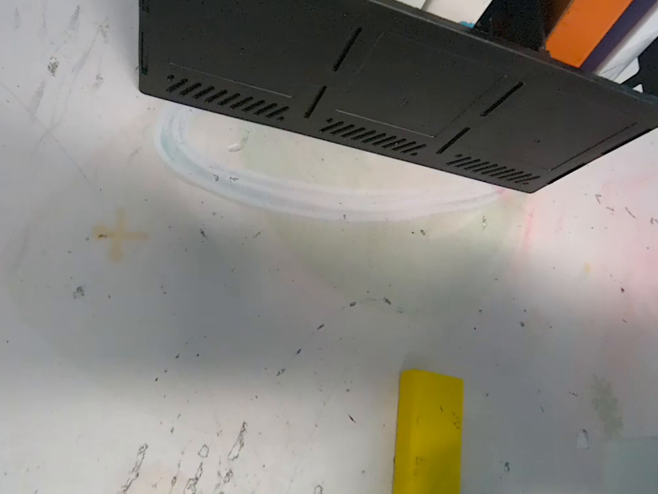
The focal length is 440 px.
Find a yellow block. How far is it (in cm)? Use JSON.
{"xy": [428, 418], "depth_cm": 21.9}
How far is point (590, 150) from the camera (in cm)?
24.2
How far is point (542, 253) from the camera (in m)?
0.284
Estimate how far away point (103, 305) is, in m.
0.197
